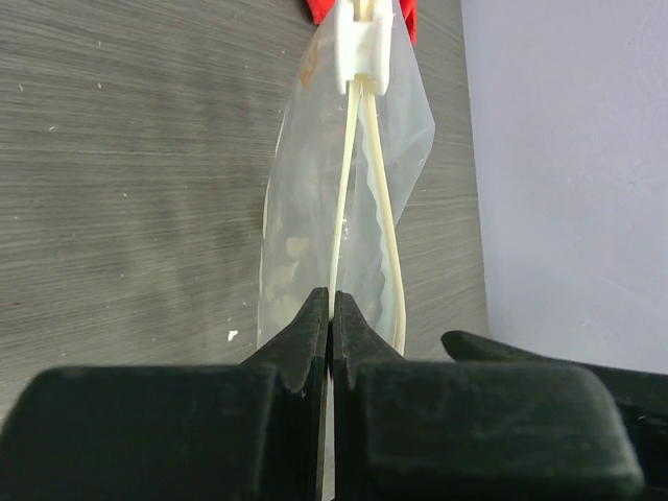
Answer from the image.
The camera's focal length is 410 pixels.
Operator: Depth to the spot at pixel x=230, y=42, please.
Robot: Around 33.5 cm
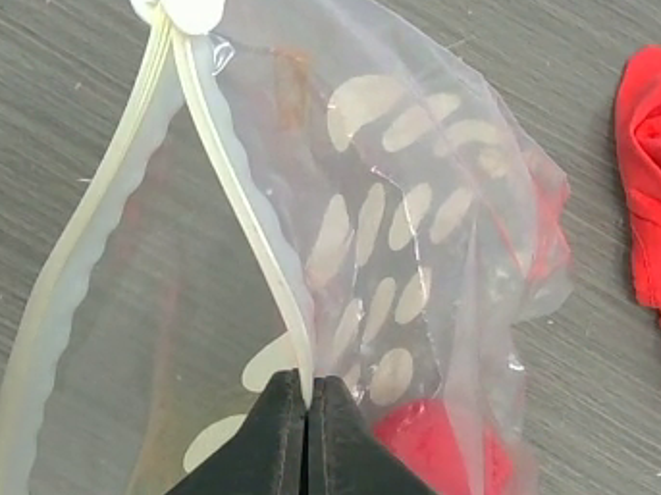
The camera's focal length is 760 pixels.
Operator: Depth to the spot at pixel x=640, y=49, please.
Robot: Around 49.7 cm
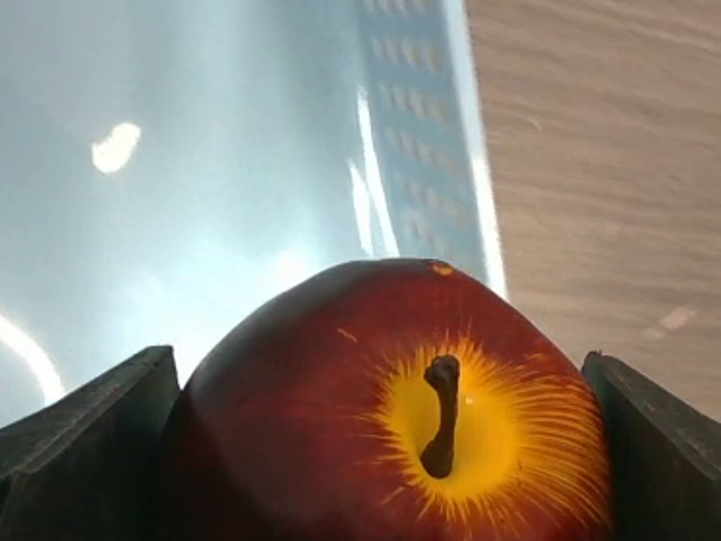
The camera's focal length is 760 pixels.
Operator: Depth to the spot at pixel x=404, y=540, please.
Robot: Around 9.2 cm
